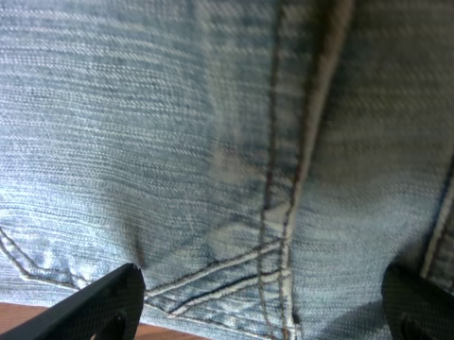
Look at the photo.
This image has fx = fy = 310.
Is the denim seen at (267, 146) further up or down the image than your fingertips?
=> up
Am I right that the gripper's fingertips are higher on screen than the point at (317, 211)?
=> no
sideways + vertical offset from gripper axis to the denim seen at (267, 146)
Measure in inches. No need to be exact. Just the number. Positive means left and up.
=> [0, 2]
